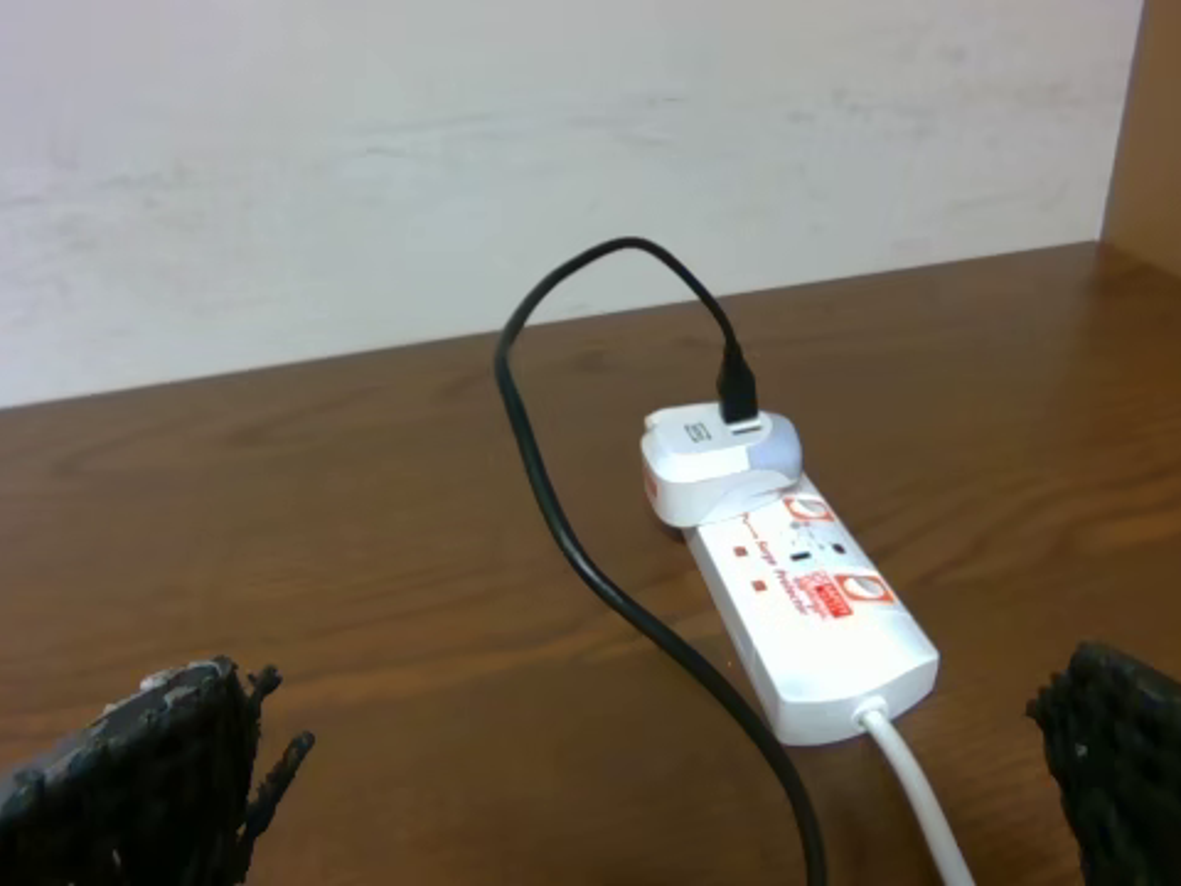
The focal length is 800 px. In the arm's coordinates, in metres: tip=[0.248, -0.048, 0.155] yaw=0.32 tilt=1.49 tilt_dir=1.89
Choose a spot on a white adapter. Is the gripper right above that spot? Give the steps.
White adapter: at (722, 466)
Going straight down, the gripper lands: below the picture
Gap right in the picture: about 0.027 m
Gap up in the picture: about 0.226 m
Picture right, in the arm's axes = (cos(yaw), sin(yaw)) = (cos(0.32), sin(0.32)) = (0.949, 0.315)
Picture up, in the arm's axes = (-sin(yaw), cos(yaw)) = (-0.315, 0.949)
Move = gap right * picture right + gap up * picture up = 0.027 * (0.949, 0.315) + 0.226 * (-0.315, 0.949) = (-0.046, 0.223) m
Goal = tip + move = (0.248, -0.048) + (-0.046, 0.223) = (0.202, 0.175) m
Distance to move = sqrt((-0.046)^2 + 0.223^2) = 0.228 m
Lined up (within 0.02 m)? 0.228 >= 0.02, so no
